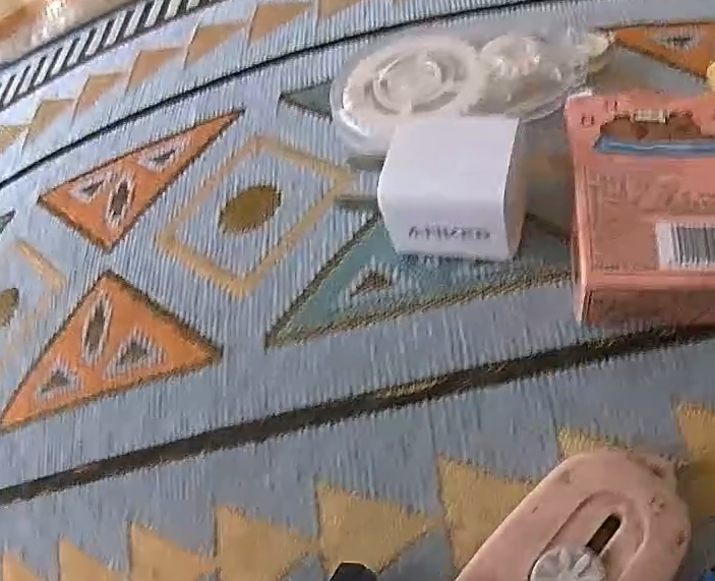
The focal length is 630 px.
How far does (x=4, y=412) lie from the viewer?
173 mm

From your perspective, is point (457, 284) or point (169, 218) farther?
point (169, 218)

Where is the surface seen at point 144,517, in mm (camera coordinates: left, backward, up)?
(55, -142, -52)

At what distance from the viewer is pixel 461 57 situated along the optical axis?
16.7 cm

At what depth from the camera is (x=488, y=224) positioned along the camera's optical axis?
0.426ft

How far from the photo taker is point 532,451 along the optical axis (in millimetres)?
123

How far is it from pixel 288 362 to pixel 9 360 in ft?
0.34

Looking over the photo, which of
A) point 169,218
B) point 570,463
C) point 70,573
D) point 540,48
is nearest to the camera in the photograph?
point 570,463

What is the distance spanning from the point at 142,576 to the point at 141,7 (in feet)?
0.80

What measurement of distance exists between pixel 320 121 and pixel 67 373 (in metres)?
0.10

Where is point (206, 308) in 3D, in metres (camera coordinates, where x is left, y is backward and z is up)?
(0.040, -0.164, -0.004)

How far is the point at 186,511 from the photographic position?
0.14 meters

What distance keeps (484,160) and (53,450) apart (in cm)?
13.6

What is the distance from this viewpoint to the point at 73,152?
221 millimetres

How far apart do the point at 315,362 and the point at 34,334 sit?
0.10 m

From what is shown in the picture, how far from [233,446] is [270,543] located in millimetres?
25

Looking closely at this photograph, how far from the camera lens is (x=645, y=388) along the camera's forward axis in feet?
0.40

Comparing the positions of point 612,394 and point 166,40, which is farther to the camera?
point 166,40

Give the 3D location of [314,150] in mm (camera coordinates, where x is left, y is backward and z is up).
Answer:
(14, -181, 41)

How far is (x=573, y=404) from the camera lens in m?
0.12

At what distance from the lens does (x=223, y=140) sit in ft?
0.64

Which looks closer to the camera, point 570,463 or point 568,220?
point 570,463

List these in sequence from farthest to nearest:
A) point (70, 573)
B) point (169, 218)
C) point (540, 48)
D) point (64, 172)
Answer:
point (64, 172), point (169, 218), point (540, 48), point (70, 573)
